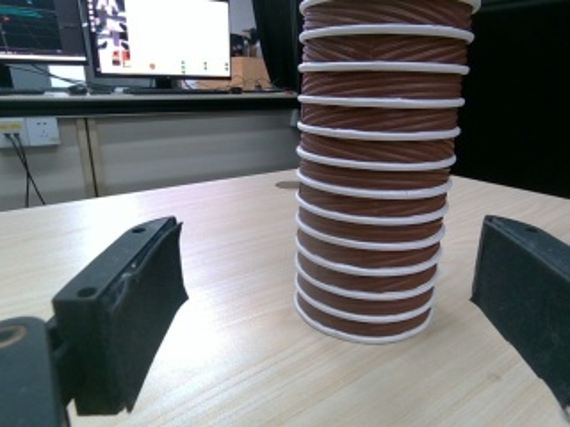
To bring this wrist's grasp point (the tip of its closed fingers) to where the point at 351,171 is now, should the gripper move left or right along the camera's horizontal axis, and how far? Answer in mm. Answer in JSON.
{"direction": "right", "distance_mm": 21}

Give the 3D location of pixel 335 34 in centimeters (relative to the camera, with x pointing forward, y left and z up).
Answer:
(17.4, -2.3, 8.1)

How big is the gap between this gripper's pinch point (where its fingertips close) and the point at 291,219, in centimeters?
29.7

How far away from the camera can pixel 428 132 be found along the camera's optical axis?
17.8cm

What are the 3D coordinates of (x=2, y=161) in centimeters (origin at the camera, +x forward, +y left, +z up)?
(121.2, 88.8, 16.6)

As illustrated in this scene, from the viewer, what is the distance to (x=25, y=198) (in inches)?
50.36

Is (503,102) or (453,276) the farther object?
(503,102)

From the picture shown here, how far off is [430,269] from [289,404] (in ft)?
0.33

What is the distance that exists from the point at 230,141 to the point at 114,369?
5.290 ft

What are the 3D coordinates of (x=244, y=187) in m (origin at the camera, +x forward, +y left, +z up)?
(0.530, 0.055, 0.035)

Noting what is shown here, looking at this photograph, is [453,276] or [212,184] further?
[212,184]

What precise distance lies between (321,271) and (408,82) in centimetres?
10.5

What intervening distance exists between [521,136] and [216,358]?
712 mm

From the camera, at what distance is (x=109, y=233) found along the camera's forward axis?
1.219ft

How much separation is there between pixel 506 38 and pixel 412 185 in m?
0.68

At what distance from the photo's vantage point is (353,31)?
168 millimetres

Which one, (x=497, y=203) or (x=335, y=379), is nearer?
(x=335, y=379)

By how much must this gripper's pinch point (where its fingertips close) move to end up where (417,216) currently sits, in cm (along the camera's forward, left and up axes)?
(7.7, -5.4, 0.5)

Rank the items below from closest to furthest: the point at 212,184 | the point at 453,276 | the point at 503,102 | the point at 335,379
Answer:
the point at 335,379 → the point at 453,276 → the point at 212,184 → the point at 503,102

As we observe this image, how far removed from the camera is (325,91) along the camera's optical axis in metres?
0.19

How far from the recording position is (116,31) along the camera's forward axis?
1568 mm

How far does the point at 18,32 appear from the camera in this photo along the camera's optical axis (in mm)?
1426

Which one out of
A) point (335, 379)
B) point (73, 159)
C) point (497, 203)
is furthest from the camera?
point (73, 159)

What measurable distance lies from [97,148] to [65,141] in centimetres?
10.1

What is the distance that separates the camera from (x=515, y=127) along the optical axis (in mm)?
697

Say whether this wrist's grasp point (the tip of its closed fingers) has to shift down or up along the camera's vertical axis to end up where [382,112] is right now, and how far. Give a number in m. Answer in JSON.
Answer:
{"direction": "up", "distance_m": 0.052}

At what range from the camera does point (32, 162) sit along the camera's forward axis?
4.141 ft
